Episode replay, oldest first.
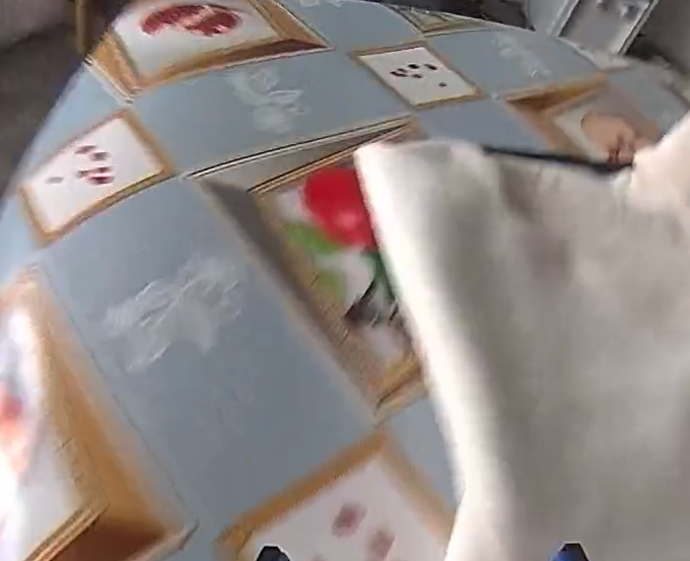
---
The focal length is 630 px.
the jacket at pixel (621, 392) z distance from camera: 23.1 centimeters
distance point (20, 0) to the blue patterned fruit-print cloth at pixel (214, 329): 122.0 centimeters
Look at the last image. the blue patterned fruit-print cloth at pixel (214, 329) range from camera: 22.0 centimeters
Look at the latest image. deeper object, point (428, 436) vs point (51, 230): point (51, 230)
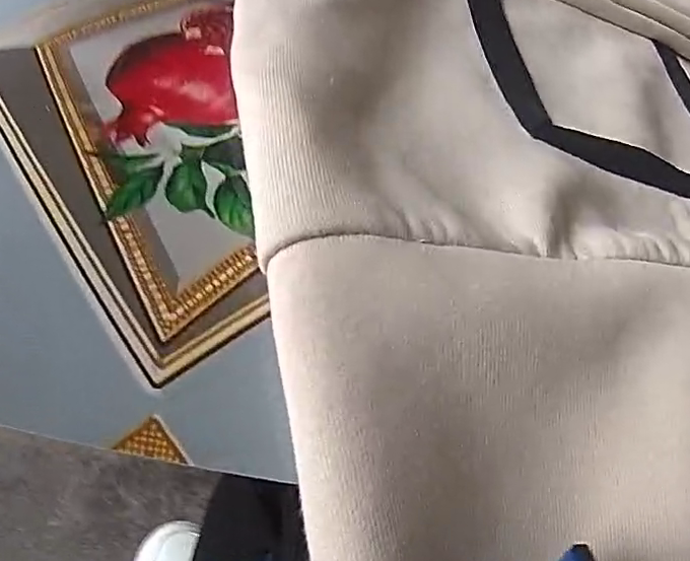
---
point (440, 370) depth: 11.9 centimeters
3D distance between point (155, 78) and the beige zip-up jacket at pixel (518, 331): 11.8 centimeters
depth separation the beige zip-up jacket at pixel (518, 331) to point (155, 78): 3.5 centimeters
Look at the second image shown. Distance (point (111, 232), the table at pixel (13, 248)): 2.3 centimeters
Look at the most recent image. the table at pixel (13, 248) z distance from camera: 12.4 centimeters
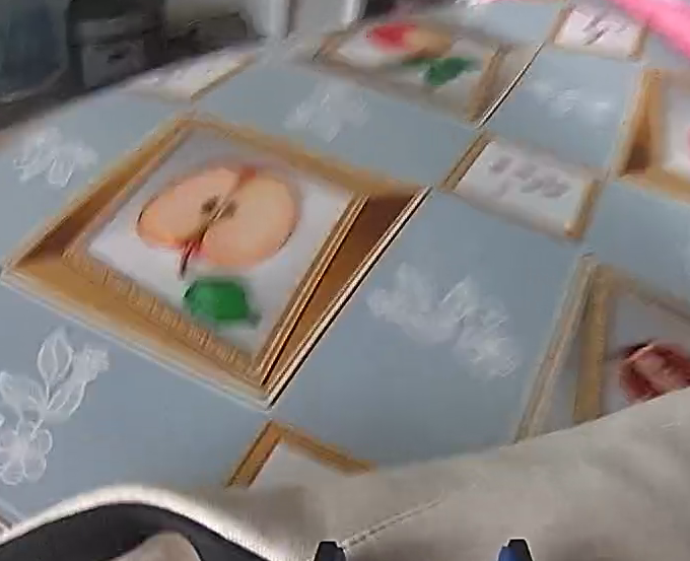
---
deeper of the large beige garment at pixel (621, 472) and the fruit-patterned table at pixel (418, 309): the fruit-patterned table
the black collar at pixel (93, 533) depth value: 12.4 centimeters
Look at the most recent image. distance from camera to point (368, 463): 17.9 centimeters
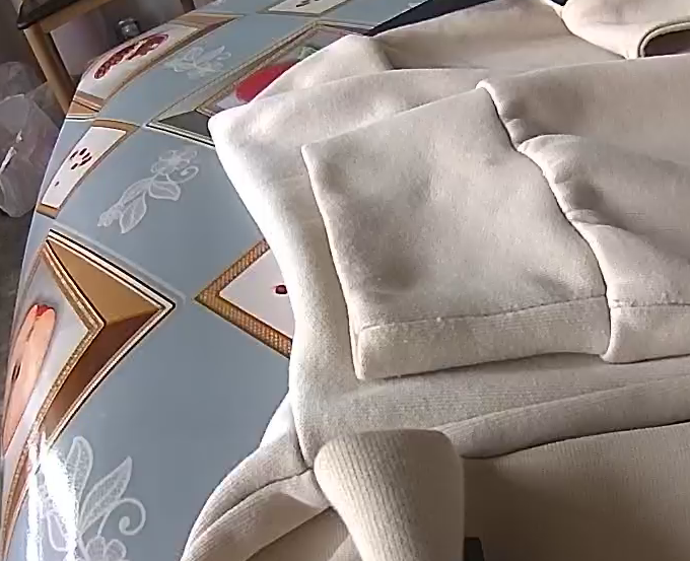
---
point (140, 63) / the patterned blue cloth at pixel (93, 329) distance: 26.5 centimeters
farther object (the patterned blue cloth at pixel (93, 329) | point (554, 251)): the patterned blue cloth at pixel (93, 329)
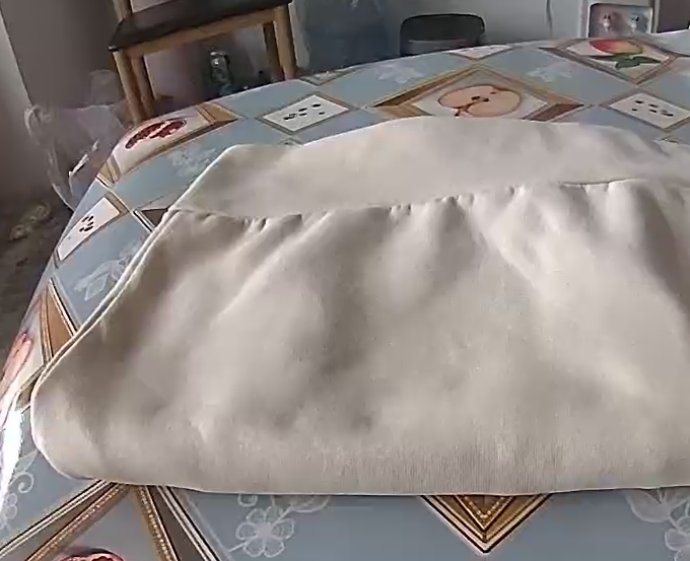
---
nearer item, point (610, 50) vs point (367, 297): point (367, 297)
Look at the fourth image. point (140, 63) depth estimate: 41.0 centimeters
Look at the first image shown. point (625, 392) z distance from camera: 23.2 centimeters
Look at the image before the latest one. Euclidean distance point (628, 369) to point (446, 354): 4.3 centimeters
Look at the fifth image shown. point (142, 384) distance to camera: 26.0 centimeters
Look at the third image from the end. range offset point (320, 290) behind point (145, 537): 10.4 centimeters
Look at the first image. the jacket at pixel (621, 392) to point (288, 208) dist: 15.9 centimeters
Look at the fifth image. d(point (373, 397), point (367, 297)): 5.8 centimeters
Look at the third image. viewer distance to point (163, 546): 12.8 centimeters
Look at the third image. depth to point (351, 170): 28.8 centimeters
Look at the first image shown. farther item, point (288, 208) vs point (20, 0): point (20, 0)
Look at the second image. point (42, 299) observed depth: 12.0 centimeters
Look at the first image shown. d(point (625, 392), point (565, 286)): 5.4 centimeters
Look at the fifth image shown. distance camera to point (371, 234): 31.4 centimeters
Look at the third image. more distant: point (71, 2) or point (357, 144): point (71, 2)
